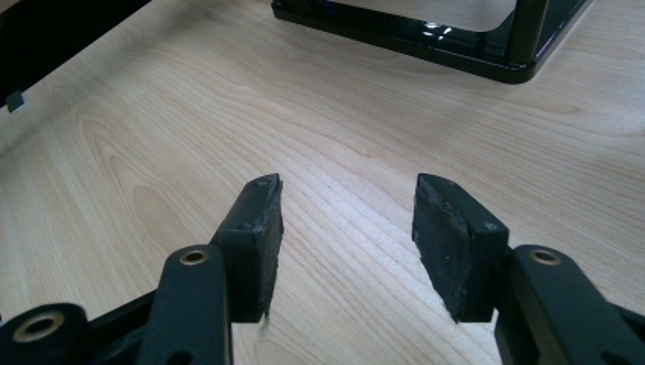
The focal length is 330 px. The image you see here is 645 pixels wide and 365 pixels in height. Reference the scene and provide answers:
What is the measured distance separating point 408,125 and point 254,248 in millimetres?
181

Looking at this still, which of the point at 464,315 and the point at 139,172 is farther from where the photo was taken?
the point at 139,172

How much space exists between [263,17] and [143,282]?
11.68 inches

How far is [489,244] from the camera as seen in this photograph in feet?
0.232

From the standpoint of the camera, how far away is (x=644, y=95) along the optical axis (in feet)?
0.630

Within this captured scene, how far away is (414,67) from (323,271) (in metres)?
0.172

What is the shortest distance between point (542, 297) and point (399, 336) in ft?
0.385

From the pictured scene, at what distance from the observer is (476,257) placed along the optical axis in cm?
7.2

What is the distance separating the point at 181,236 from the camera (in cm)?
23.1

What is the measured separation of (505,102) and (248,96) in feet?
0.671

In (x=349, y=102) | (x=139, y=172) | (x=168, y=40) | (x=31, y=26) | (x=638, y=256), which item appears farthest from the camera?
(x=31, y=26)

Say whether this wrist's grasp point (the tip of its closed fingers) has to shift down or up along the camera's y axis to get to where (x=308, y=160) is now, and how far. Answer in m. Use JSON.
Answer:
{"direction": "up", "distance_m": 0.024}

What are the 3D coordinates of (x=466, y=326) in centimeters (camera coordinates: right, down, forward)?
(6.8, 6.7, 15.4)

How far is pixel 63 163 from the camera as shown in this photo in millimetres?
323

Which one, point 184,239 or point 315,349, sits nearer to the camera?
point 315,349

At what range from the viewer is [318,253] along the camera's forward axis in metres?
0.195

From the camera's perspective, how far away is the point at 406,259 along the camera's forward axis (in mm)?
179

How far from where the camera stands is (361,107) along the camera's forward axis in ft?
0.821

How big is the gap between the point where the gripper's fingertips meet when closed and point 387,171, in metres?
0.107

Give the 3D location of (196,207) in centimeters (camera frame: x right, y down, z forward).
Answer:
(-9.1, 1.8, 24.1)

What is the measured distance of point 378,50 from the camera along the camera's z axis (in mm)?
281

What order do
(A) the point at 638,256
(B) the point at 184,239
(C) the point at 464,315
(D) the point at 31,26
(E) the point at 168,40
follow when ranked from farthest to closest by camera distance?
1. (D) the point at 31,26
2. (E) the point at 168,40
3. (B) the point at 184,239
4. (A) the point at 638,256
5. (C) the point at 464,315

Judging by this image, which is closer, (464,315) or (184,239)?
(464,315)

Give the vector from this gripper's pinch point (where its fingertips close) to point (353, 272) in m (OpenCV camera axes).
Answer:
(0.009, 0.042, 0.071)

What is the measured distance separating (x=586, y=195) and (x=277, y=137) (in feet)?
0.648

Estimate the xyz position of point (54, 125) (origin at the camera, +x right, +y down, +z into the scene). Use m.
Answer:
(-0.300, -0.065, 0.368)

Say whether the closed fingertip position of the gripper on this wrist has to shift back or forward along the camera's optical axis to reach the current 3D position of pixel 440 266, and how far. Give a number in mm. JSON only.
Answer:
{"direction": "back", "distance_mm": 27}
